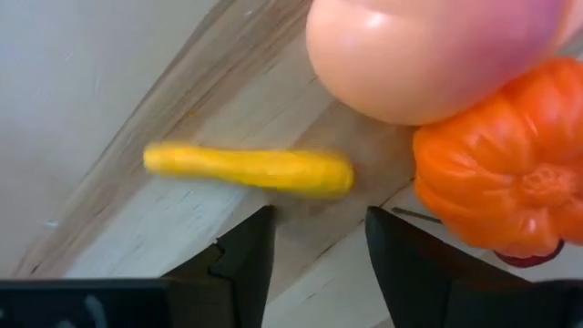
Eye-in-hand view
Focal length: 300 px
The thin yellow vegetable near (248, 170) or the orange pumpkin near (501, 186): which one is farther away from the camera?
thin yellow vegetable
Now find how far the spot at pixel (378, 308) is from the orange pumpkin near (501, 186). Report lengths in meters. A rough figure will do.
0.09
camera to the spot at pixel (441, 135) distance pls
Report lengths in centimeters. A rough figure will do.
7
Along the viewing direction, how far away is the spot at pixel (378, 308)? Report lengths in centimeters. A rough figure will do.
13
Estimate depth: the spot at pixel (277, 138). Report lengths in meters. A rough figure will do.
0.10
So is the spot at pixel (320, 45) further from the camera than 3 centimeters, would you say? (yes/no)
yes
